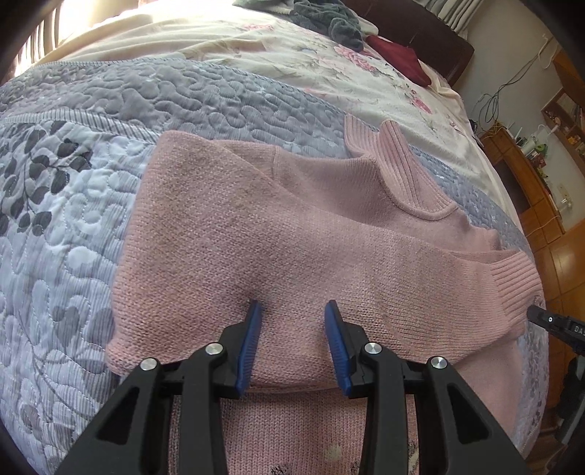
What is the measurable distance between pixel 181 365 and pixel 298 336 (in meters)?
0.065

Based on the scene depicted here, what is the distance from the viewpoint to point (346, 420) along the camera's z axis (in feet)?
0.353

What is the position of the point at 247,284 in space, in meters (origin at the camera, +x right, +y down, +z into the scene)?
(-0.024, 0.019, 0.118)

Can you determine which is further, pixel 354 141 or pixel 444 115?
pixel 444 115

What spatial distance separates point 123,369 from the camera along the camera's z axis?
0.071 metres

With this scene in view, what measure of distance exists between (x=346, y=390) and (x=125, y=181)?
0.578 ft

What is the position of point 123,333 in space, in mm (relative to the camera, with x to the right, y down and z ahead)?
(-81, 40, 80)

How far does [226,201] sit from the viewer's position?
12.9 centimetres

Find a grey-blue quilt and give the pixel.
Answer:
[73,219]

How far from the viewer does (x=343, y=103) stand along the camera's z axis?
0.930ft

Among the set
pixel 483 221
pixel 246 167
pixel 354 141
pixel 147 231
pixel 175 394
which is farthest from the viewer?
pixel 483 221

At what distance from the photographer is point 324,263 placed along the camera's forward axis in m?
0.143

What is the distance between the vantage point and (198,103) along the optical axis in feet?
0.574

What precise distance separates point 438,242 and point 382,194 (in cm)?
9.3

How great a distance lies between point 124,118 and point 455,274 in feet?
1.145

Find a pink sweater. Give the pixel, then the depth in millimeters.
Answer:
(277, 234), 137 millimeters

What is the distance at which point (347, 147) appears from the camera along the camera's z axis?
0.814 ft

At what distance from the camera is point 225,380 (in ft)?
0.207

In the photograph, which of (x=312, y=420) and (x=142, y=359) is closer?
(x=142, y=359)
